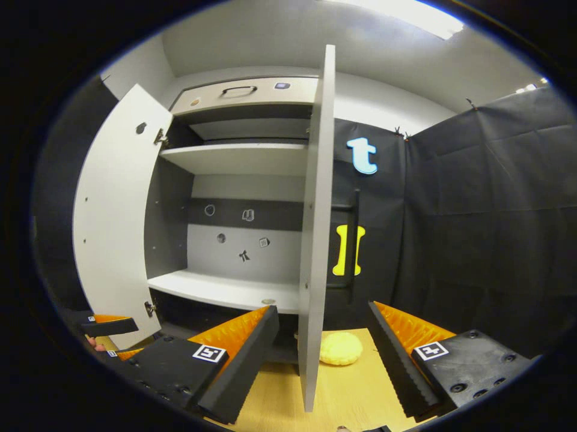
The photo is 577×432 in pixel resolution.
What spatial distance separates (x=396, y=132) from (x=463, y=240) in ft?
3.053

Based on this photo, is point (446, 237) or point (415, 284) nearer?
point (446, 237)

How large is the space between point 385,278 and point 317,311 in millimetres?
1035

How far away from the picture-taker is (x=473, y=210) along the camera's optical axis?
55.2cm

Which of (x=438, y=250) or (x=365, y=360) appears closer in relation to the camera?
(x=365, y=360)

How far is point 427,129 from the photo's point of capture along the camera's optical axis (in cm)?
86.1

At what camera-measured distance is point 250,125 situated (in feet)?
1.966

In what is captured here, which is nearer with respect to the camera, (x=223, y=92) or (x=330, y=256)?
(x=223, y=92)

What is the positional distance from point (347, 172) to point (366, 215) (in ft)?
0.977

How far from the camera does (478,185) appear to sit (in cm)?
53.2

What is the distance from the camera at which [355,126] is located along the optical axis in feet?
3.526

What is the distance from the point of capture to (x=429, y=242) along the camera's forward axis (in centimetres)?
78.7

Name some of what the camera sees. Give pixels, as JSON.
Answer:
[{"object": "table", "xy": [347, 390]}]

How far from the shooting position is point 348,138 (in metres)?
1.055

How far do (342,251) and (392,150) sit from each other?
802 mm

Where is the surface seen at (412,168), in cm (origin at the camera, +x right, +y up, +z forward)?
(74.8, 34.2, 97.8)

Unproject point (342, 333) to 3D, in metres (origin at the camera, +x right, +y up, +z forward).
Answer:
(0.205, -0.560, 0.638)

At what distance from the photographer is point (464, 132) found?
582 millimetres
